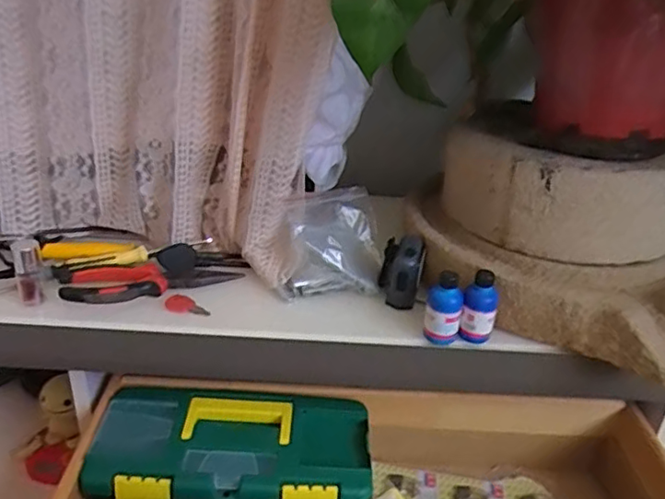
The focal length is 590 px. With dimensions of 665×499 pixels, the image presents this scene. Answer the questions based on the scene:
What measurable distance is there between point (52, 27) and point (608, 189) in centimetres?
48.5

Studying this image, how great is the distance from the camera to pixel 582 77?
0.479 m

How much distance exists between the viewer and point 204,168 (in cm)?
55.8

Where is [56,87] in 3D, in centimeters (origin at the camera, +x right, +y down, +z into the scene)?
(-24.6, -14.4, 52.2)

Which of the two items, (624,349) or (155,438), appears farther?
(155,438)

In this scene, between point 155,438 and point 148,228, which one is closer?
point 155,438

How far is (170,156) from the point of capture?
1.758 ft

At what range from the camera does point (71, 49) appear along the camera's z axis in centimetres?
51.0

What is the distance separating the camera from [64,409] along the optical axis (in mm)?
667

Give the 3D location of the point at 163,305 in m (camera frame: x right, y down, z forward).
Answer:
(-0.148, 0.049, 0.511)

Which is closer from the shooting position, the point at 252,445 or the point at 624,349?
the point at 624,349

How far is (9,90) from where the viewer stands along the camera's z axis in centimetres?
52.4

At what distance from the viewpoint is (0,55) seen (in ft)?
1.686

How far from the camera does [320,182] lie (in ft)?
1.860

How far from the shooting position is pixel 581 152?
1.587 ft

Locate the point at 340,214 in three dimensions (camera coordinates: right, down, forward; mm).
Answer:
(8, -34, 565)

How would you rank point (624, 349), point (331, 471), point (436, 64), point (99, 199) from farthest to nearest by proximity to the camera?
point (436, 64), point (99, 199), point (331, 471), point (624, 349)

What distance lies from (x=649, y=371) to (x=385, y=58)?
1.005 ft

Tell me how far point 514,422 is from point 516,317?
0.636 ft

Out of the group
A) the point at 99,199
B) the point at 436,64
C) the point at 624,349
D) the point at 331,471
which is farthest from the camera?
the point at 436,64

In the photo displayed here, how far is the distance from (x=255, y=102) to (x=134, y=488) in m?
0.349

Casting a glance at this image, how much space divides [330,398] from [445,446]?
14.6 cm

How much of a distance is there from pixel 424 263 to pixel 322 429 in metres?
0.185
